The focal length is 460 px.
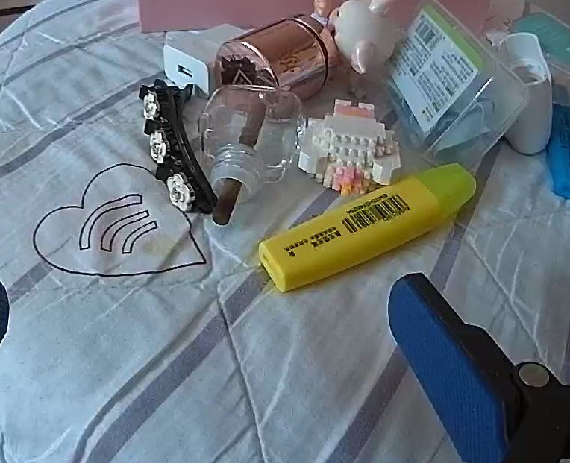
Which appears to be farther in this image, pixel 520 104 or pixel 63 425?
pixel 520 104

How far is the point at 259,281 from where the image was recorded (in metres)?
0.172

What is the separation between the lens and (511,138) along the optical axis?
237 millimetres

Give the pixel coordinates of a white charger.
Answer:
(198, 61)

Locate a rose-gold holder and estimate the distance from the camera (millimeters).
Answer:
(280, 61), 223 millimeters

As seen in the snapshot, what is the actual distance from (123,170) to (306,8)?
0.194 metres

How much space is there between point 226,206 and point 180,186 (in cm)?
2.2

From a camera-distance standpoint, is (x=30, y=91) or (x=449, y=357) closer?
(x=449, y=357)

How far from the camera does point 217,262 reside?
0.176 metres

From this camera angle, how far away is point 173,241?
0.588 ft

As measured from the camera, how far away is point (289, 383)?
0.479ft

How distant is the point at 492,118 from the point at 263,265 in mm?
131

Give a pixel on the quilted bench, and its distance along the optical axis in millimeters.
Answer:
(190, 400), 138 millimeters

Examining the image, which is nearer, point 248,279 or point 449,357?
point 449,357

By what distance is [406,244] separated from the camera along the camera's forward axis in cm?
18.9

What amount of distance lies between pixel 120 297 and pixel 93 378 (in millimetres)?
33

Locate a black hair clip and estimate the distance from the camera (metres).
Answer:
(175,154), 0.196 metres

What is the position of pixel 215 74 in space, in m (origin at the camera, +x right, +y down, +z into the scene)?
(-0.037, -0.084, 0.235)

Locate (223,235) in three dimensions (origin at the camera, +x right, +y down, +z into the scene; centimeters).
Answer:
(-2.5, 0.2, 18.4)

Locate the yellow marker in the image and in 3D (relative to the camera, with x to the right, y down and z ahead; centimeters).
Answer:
(369,225), at (3.3, -0.2, 17.7)

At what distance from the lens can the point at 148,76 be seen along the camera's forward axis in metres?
0.256

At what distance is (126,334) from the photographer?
15.0 cm

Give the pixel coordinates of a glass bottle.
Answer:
(250,139)
